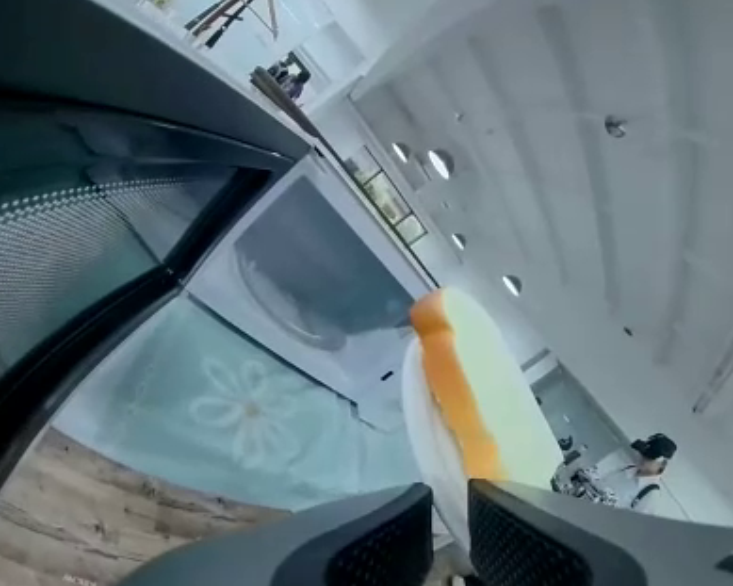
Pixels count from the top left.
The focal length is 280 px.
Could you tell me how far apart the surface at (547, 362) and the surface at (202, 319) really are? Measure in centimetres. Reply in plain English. The straight-line distance between the surface at (547, 362) and the surface at (202, 319) is 638.2 cm.
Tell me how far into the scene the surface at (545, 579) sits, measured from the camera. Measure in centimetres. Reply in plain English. In this image, the depth of the surface at (545, 579) is roughly 4.2 cm.
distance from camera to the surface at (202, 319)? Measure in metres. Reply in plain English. The surface at (202, 319) is at a depth of 0.371 m.
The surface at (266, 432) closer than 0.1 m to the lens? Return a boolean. false
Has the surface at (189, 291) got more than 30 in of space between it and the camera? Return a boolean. false
